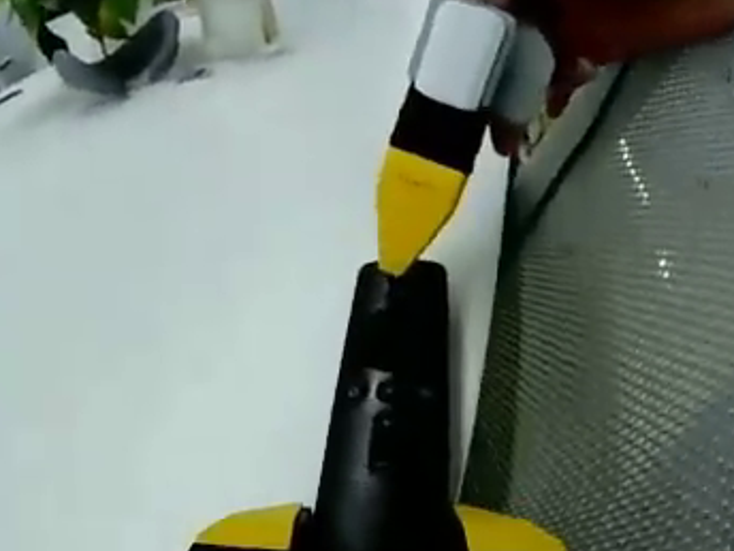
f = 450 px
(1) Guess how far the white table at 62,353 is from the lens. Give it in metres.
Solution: 0.177 metres
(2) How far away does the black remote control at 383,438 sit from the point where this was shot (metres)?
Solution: 0.114 metres
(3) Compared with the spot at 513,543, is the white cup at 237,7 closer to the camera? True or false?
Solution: false
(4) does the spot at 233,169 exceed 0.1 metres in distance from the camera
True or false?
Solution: true
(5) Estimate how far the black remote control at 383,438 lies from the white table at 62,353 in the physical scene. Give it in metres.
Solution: 0.162 metres
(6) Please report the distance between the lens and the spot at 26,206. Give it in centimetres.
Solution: 28.9 centimetres
